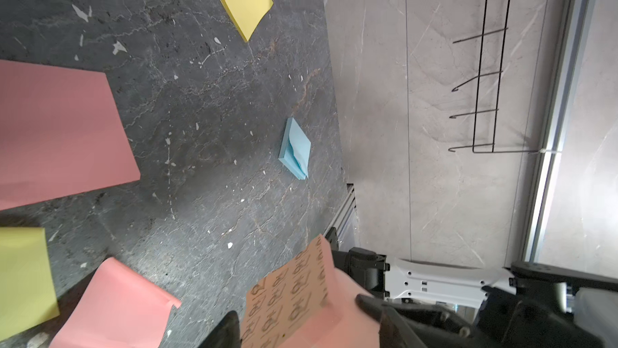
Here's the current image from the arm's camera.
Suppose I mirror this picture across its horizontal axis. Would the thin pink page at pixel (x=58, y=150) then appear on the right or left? Left
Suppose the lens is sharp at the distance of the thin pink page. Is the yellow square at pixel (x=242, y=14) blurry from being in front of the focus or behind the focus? Behind the focus
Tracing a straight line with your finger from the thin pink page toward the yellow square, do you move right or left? Right
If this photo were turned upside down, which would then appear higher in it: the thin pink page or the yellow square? The thin pink page
